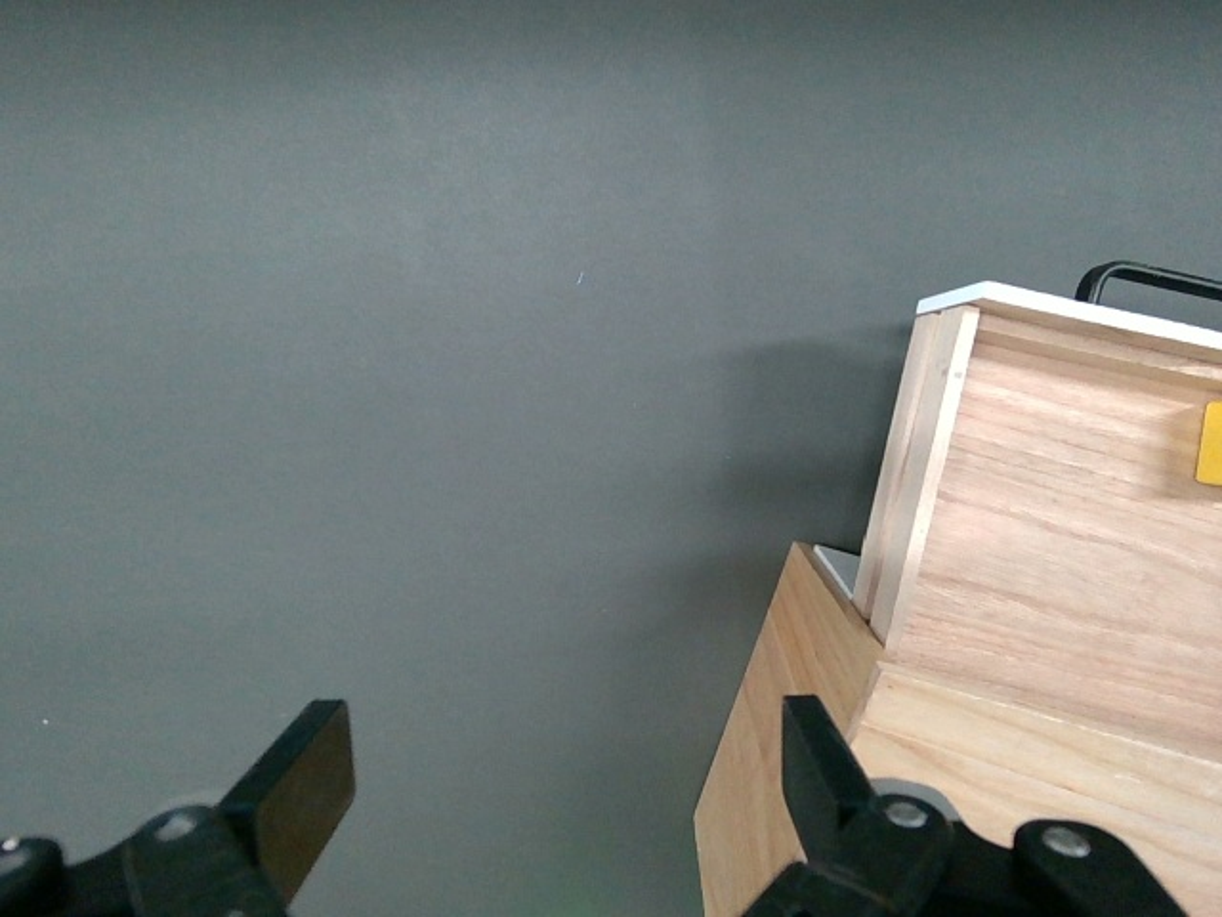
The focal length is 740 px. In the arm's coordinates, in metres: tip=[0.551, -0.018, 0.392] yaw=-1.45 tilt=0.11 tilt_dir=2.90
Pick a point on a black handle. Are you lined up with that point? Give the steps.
Black handle: at (1135, 272)
Going straight down, the gripper lands at: (623, 449)
Gap right in the image ≈ 0.289 m
Gap up in the image ≈ 0.115 m
Image right, in the arm's axes = (cos(yaw), sin(yaw)) = (cos(-1.45), sin(-1.45)) = (0.121, -0.993)
Image up, in the arm's axes = (-sin(yaw), cos(yaw)) = (0.993, 0.121)
Move = gap right × image right + gap up × image up = 0.289 × (0.121, -0.993) + 0.115 × (0.993, 0.121) = (0.149, -0.273) m
New position = tip + move = (0.551, -0.018) + (0.149, -0.273) = (0.700, -0.291) m
Distance to move = √(0.149² + (-0.273)²) = 0.311 m
Lined up (within 0.02 m)? 0.311 ≥ 0.02, so no
